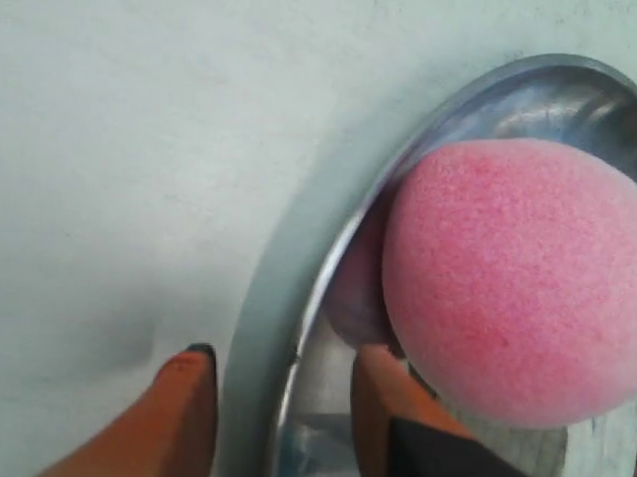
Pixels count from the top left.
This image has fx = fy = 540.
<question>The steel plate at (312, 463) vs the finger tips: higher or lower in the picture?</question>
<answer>Lower</answer>
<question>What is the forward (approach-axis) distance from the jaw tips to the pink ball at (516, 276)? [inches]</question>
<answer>0.6 in</answer>
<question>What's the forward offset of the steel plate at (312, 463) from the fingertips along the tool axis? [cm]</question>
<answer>1.4 cm</answer>
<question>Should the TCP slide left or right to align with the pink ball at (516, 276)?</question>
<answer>Right</answer>
